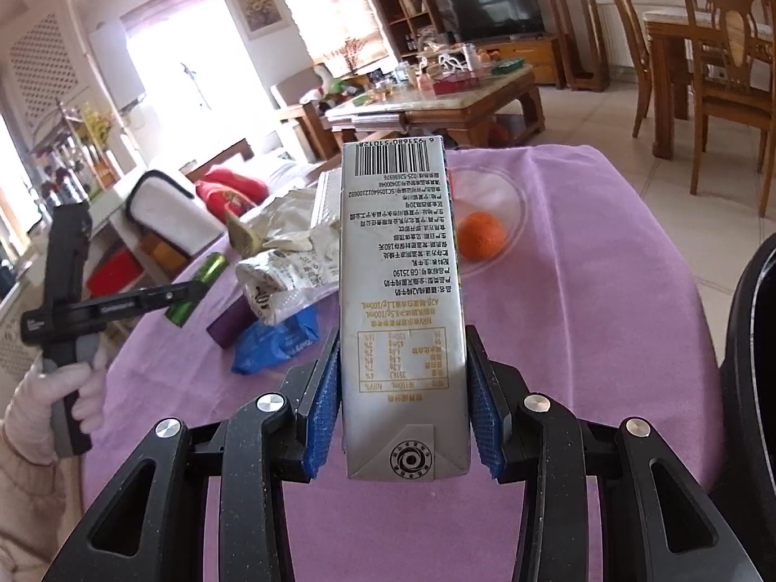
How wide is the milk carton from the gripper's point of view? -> 3.5 cm
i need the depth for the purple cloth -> 19.8 cm
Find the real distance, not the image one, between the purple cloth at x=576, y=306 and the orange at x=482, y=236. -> 8.7 cm
